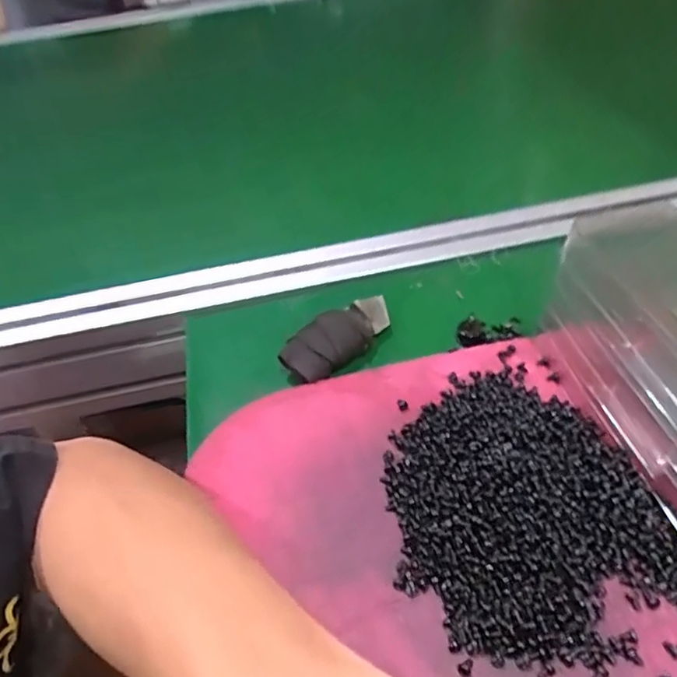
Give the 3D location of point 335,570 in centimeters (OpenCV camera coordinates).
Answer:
(-0.1, 9.9, 25.5)

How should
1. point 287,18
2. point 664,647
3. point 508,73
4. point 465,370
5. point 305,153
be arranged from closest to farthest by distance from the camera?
point 664,647 → point 465,370 → point 287,18 → point 508,73 → point 305,153

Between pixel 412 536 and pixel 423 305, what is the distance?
0.533ft

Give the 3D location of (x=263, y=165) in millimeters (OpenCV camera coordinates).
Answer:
(-140, -322, 1110)

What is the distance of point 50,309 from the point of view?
408 millimetres

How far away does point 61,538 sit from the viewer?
0.766ft

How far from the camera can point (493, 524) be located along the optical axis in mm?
246

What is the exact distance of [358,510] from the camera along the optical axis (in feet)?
0.90

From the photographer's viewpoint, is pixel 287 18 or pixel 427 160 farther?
pixel 427 160

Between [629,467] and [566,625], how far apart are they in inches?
2.92

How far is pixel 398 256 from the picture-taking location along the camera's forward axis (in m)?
0.42

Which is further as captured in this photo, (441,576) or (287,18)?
(287,18)

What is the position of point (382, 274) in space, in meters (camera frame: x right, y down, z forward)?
(0.030, -0.044, 0.405)

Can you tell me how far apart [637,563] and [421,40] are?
0.94 metres

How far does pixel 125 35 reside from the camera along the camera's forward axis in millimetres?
740

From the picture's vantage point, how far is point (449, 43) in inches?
38.95

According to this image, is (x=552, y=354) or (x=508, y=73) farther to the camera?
(x=508, y=73)

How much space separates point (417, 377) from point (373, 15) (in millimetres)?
770

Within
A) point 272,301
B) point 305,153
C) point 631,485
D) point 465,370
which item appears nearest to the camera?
point 631,485

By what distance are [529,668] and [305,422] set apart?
0.15 metres

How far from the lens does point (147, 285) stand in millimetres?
418

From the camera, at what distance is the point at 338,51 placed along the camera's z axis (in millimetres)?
951

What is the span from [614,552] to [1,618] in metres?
0.25
